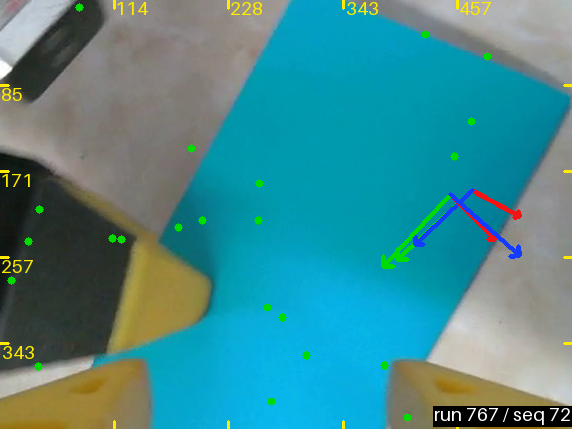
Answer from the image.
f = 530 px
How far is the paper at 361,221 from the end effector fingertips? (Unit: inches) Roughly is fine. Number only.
4
